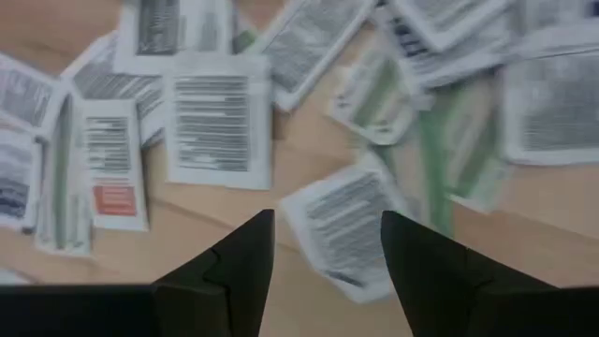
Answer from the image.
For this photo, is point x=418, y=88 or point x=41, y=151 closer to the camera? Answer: point x=418, y=88
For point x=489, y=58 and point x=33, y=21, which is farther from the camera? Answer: point x=33, y=21
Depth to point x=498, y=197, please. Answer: 117 mm
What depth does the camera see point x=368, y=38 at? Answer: 123 mm
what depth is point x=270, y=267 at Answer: 97 mm
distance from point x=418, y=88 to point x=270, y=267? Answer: 88 mm
